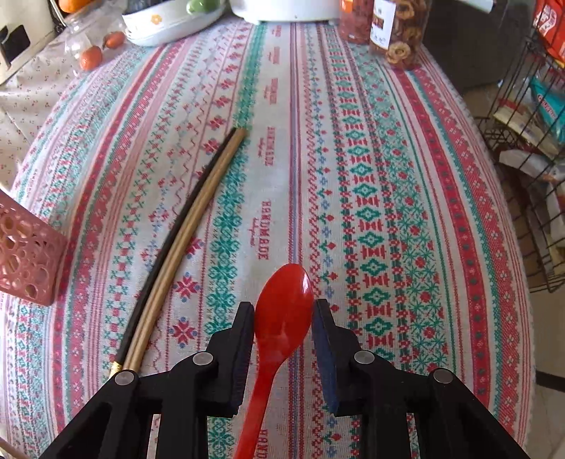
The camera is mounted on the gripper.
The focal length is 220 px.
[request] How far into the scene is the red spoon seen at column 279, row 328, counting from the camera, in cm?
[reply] 11.5 cm
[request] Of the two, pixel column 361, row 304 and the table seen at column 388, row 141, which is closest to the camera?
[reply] Pixel column 361, row 304
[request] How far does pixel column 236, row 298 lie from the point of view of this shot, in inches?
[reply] 5.9 in
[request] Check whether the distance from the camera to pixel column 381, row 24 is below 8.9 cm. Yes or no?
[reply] No
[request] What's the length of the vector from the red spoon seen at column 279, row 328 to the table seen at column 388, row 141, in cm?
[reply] 16.3 cm
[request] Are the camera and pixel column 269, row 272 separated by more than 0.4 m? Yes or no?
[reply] No
